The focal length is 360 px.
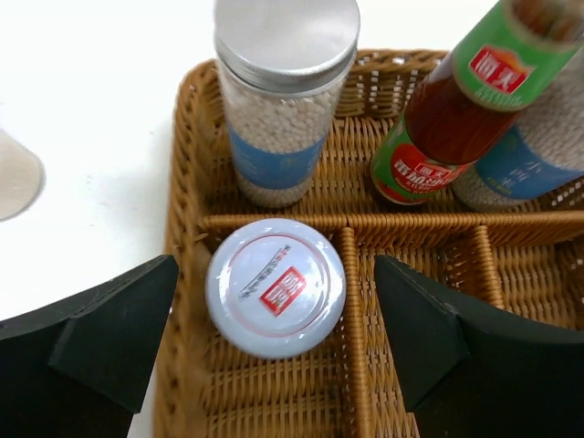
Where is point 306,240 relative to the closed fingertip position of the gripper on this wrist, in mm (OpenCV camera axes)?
(14, -9, 13)

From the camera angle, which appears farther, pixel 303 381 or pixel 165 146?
pixel 165 146

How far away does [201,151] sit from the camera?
0.240 meters

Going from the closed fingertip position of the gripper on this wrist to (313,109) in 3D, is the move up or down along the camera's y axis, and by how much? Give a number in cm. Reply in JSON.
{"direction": "up", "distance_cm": 6.6}

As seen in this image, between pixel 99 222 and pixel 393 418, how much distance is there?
0.249 metres

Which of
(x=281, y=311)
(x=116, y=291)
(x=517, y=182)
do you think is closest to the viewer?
(x=116, y=291)

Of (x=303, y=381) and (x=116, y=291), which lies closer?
(x=116, y=291)

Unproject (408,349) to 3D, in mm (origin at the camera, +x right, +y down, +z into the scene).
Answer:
(38, 38, 108)

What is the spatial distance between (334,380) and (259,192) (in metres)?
0.133

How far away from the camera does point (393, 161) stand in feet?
0.735

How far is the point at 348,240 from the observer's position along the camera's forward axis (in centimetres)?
21.0

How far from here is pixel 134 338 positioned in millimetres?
111

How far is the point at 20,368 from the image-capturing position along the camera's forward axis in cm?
6.5

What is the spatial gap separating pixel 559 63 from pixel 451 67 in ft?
0.132

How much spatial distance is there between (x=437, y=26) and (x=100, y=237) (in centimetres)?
36.3

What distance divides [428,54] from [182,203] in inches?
8.03

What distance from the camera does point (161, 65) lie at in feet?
1.040

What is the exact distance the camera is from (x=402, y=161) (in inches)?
8.46

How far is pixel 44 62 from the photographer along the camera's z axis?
313 mm

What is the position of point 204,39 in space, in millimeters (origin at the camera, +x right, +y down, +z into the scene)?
(-75, -172, 329)

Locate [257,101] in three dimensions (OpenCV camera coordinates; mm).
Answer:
(-11, -51, 147)

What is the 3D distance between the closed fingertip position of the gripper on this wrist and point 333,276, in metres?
0.028

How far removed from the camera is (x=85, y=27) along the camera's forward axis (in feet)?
1.074

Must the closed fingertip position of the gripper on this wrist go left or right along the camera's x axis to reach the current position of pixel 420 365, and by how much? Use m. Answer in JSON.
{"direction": "right", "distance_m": 0.042}

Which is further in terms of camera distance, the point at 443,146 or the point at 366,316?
the point at 366,316

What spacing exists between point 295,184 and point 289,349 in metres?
0.112

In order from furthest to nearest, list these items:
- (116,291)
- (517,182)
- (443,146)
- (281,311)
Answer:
(517,182), (443,146), (281,311), (116,291)
